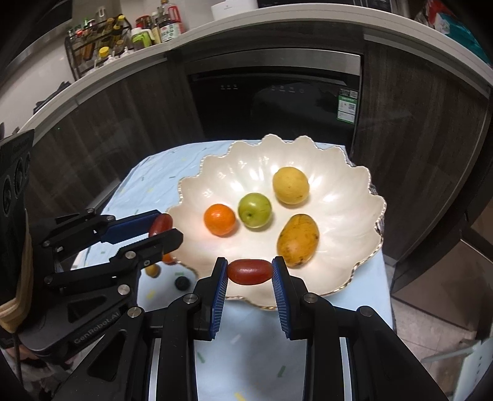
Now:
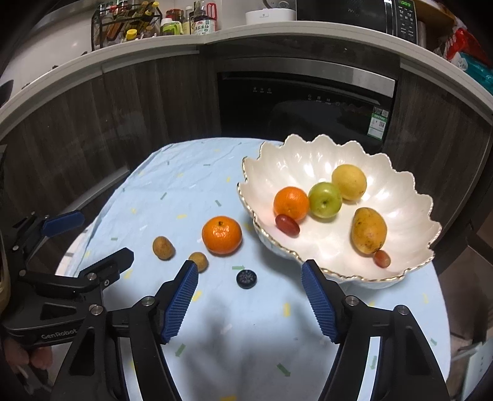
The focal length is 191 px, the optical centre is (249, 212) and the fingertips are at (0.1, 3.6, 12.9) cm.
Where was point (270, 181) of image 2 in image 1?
[209, 194]
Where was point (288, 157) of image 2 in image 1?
[233, 164]
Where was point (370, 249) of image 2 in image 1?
[289, 263]
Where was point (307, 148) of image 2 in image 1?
[253, 152]
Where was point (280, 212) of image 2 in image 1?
[209, 227]
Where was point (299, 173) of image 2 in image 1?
[246, 179]
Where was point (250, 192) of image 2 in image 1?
[184, 211]
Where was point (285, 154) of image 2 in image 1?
[229, 162]
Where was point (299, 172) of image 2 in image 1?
[246, 178]
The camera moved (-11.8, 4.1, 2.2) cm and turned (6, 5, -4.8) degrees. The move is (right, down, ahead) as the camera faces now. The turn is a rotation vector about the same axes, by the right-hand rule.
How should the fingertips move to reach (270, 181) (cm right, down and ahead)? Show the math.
Match in image 1: (209, 194)
Lens distortion: small
Corrected for the turn = (209, 194) rotated by (-6, -5, 4.8) degrees = (192, 210)
Shift in x = 192 − 270 = -78 px
Pixels from centre = 192 − 249 = -57 px
Depth = (focal length × move right − pixels from centre × move ahead) / shift = (191 × (-11.8) − (-57) × 2.2) / (-78) = (-2253.8 − (-125.4)) / (-78) = -2128.4 / (-78) = 27.3 cm
Right of the camera = (x − centre x) × depth / focal length = (270 − 249) × 27.3 / 191 = 3.0 cm
Down from the camera = (y − centre y) × depth / focal length = (181 − 212) × 27.3 / 191 = -4.4 cm
From the fingertips = (right, down, depth) − fingertips = (3.0, -4.4, 27.3) − (0.1, 3.6, 12.9) = (2.9, -8.0, 14.4) cm
Between the fingers? no
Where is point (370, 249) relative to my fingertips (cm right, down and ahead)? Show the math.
Match in image 1: (289, 263)
Lens distortion: too large to triangulate
Depth by eye ≈ 18.5 cm
Right of the camera ≈ 13.9 cm
Down from the camera ≈ 4.2 cm
From the fingertips = (right, down, depth) − fingertips = (13.9, 4.2, 18.5) − (0.1, 3.6, 12.9) = (13.8, 0.6, 5.6) cm
Between the fingers? no
